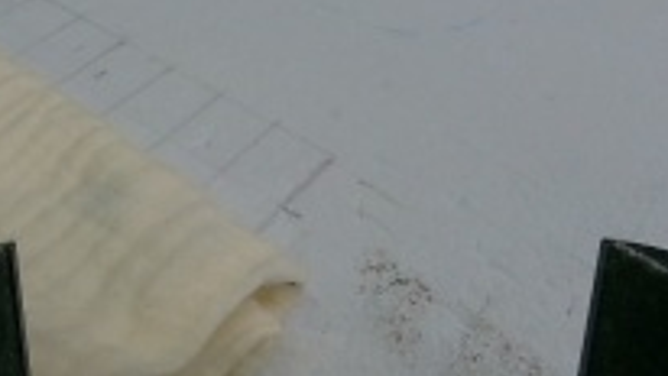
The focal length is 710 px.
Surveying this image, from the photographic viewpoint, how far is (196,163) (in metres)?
0.186

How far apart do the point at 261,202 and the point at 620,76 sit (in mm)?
129

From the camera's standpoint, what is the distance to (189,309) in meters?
0.131

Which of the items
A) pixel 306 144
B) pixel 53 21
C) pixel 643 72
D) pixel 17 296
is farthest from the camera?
pixel 643 72

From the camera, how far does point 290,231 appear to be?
0.577 ft

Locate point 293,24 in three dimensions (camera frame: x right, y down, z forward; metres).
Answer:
(-0.014, -0.053, 0.236)

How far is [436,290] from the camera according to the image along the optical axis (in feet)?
0.560

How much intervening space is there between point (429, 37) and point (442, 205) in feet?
0.244

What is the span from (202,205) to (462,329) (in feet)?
0.215

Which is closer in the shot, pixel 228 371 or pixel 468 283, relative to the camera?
pixel 228 371

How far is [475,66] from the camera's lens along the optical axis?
234 millimetres

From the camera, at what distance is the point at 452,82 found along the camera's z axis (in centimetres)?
22.6

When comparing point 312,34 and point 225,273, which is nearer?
point 225,273

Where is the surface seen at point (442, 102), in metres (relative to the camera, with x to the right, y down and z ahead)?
(0.031, -0.025, 0.219)

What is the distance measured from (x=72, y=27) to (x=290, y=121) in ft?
0.258

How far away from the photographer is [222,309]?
5.20 inches

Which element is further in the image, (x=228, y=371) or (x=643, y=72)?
(x=643, y=72)

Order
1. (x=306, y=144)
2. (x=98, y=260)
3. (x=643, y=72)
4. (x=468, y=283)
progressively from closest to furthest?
1. (x=98, y=260)
2. (x=468, y=283)
3. (x=306, y=144)
4. (x=643, y=72)

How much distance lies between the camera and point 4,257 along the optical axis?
0.293 feet

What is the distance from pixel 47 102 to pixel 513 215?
4.77 inches

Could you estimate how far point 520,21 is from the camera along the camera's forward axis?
0.835ft

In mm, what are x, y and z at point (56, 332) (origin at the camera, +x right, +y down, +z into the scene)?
(-52, 27, 126)

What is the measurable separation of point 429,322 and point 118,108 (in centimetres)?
10.4
